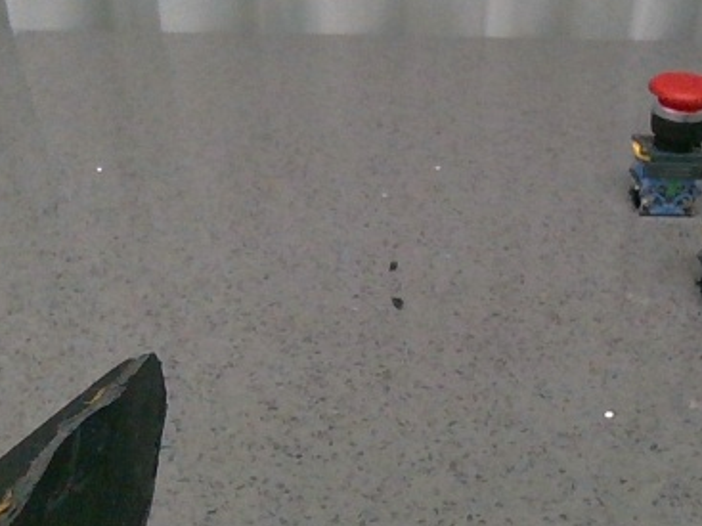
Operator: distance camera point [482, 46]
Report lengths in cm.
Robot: Somewhere near 70.2 cm.
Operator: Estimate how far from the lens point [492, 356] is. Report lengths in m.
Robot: About 0.331 m.
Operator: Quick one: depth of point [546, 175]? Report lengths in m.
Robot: I'd say 0.473 m.
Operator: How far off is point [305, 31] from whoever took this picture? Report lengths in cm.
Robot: About 74.6 cm.
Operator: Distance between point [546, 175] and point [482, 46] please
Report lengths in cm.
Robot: ~27.3 cm
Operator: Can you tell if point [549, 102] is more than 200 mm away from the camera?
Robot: Yes
